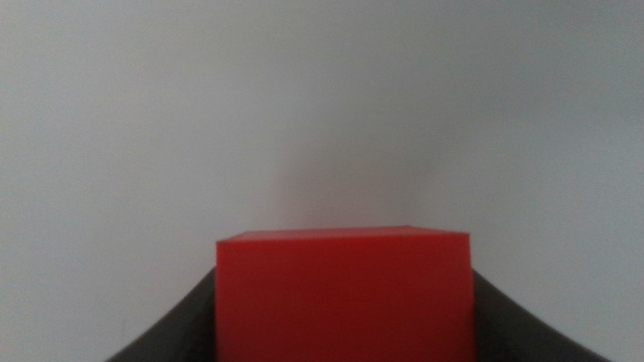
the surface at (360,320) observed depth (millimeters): 90
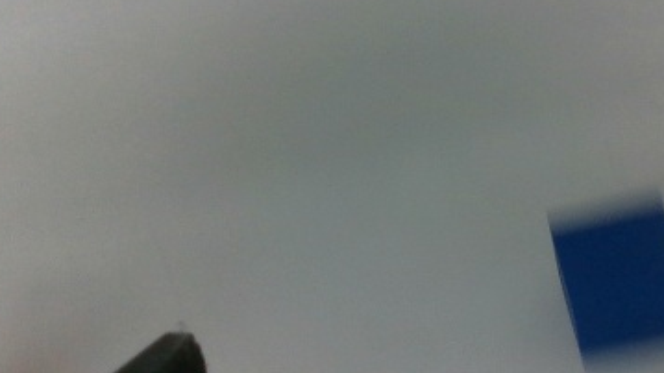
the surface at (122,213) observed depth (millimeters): 513
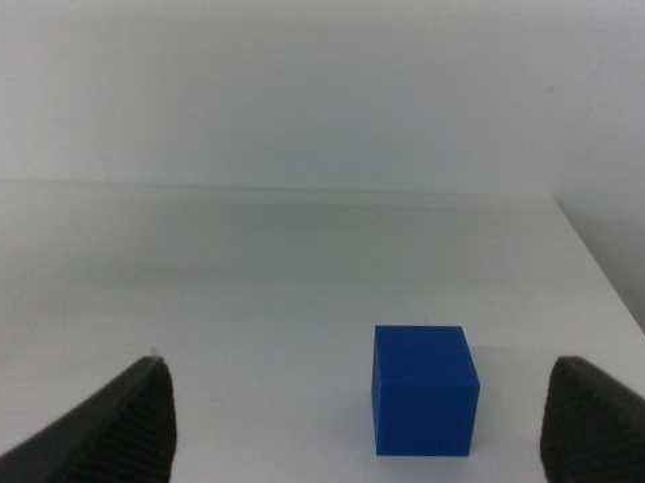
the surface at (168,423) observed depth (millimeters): 114
